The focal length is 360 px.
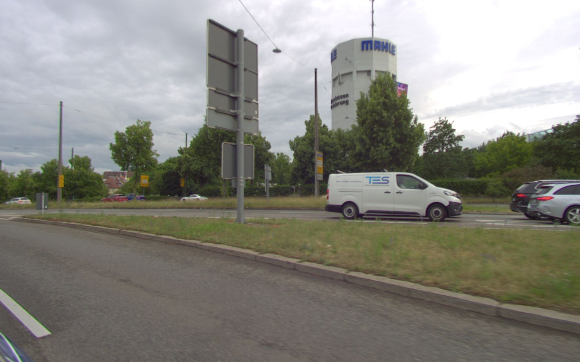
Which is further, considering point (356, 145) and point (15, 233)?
point (356, 145)

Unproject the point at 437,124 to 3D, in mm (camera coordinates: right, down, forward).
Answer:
(21102, -7859, 50325)

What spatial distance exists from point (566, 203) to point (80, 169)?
7769 centimetres

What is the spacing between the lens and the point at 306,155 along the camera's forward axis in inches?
2015

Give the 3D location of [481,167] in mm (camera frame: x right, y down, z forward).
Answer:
(37876, -2647, 69383)

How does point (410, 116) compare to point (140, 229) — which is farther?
point (410, 116)

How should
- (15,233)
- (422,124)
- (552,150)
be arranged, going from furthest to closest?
1. (552,150)
2. (422,124)
3. (15,233)

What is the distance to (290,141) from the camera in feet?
179

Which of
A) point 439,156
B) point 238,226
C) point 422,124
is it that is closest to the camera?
point 238,226

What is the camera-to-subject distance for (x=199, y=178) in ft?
197

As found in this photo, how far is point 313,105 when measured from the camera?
100 feet

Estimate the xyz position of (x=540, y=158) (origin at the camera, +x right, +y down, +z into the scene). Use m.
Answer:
(40.28, -3.61, 56.40)

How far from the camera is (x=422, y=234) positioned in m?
7.29

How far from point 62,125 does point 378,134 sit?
36.6 m

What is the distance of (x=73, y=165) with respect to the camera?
7071 centimetres

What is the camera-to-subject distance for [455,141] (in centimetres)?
4967

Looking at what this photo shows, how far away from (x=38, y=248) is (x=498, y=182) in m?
47.2

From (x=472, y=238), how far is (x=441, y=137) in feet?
148

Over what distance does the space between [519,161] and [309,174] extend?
142ft

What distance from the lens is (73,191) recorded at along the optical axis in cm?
7041

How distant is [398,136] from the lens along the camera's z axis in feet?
86.0

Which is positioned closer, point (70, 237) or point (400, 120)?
point (70, 237)

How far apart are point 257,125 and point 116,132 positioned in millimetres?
29701
